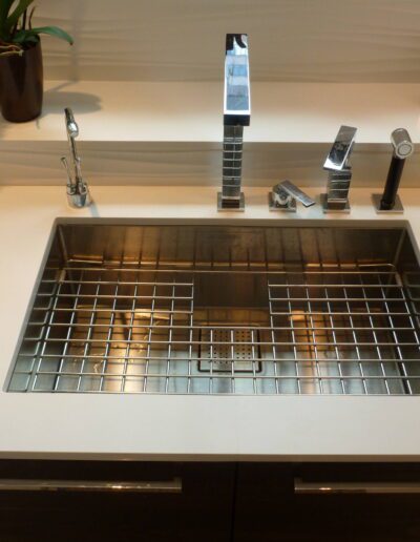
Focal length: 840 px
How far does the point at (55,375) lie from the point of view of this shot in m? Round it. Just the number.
1.5
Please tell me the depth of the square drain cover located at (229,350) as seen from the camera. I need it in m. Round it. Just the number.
1.7
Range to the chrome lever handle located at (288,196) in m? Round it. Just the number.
1.6
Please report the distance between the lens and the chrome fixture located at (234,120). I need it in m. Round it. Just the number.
1.4
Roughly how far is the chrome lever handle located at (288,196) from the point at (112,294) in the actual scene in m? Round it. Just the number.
0.4
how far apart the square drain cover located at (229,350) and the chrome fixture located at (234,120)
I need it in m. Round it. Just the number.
0.5
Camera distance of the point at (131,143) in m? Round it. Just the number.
1.6
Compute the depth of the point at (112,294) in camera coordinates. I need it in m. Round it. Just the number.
1.7
